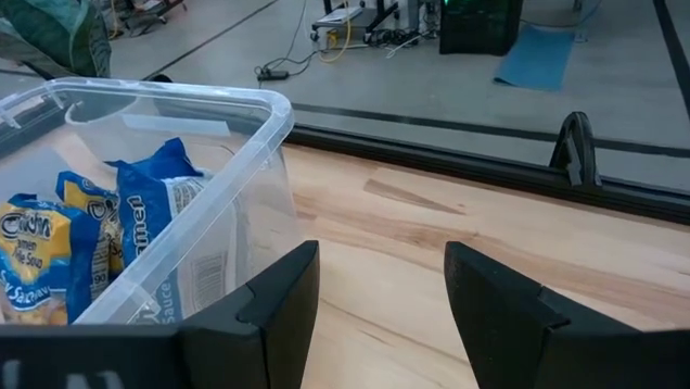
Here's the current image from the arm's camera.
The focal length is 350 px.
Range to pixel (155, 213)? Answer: It's roughly 17.1 centimetres from the lens.
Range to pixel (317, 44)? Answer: It's roughly 328.5 centimetres from the lens.
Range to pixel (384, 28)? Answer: It's roughly 319.9 centimetres from the lens.
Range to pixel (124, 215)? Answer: It's roughly 17.1 centimetres from the lens.
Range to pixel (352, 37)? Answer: It's roughly 319.1 centimetres from the lens.
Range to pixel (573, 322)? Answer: It's roughly 5.9 centimetres from the lens.
